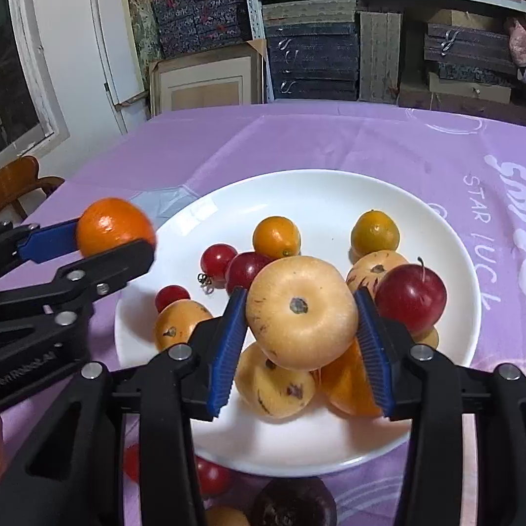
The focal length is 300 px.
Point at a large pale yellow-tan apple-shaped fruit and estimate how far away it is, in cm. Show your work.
Location: (303, 319)
Endpoints: (255, 336), (347, 287)
Size in pixels = sqrt((347 - 255)^2 + (336 - 287)^2) = 104 px
Real size: about 3.9 cm
Depth = focal length * real size / size in pixels = 300 * 3.9 / 104 = 11.2 cm
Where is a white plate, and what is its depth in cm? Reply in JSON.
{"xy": [324, 201], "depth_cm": 28.7}
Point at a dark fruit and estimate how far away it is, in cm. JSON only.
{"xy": [412, 295], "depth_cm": 14.1}
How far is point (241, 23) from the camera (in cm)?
114.5
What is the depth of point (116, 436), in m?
0.049
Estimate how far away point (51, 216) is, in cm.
37.2
